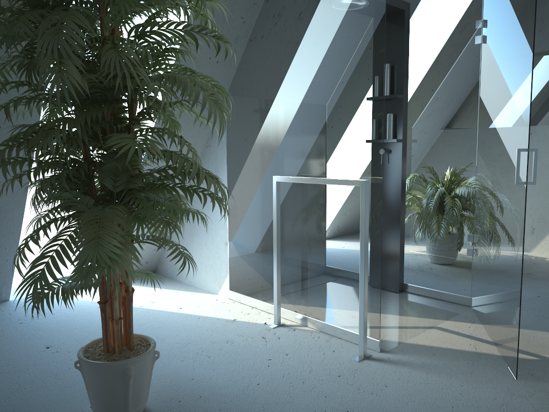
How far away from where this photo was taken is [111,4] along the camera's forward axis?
5.08 ft

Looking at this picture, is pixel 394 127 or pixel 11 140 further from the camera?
pixel 394 127

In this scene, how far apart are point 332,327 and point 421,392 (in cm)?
69

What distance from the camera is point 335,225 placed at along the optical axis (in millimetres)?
2506

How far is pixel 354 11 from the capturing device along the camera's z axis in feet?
7.58

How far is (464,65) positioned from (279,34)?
3.87 feet

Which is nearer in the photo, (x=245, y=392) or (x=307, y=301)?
(x=245, y=392)

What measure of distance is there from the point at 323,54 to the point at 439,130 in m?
1.08

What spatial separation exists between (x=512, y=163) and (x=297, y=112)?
112cm

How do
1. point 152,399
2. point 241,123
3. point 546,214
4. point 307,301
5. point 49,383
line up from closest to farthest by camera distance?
point 152,399 < point 49,383 < point 307,301 < point 241,123 < point 546,214

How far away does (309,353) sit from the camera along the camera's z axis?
2.36 m

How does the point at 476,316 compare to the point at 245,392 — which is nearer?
the point at 245,392

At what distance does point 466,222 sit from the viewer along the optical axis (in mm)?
3024

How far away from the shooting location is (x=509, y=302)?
2186 mm

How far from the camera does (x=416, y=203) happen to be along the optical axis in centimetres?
327

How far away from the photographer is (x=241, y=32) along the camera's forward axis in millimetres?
2841

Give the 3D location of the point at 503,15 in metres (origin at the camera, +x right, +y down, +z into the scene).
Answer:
(1.14, -0.95, 2.37)

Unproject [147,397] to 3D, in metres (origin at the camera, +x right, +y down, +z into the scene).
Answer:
(-0.49, 0.74, 1.85)

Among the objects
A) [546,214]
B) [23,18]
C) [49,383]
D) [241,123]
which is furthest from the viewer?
[546,214]

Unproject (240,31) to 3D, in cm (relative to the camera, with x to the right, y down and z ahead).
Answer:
(-20, -104, 283)

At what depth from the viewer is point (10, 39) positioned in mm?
1382

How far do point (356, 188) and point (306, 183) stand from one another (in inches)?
10.2

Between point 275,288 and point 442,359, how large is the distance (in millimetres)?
938
